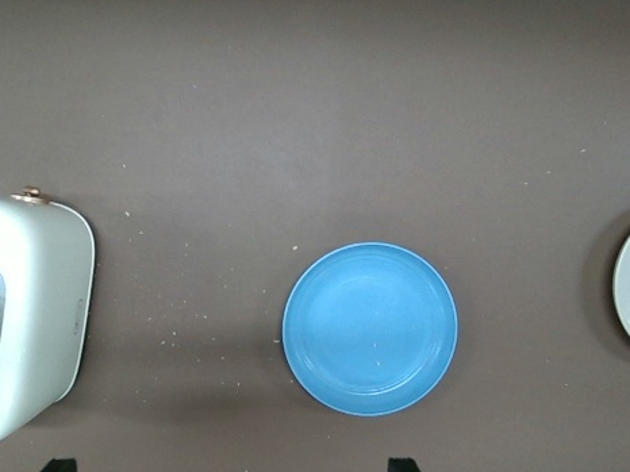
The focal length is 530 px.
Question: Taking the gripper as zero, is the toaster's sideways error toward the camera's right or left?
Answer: Left

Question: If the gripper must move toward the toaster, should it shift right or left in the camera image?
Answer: Left

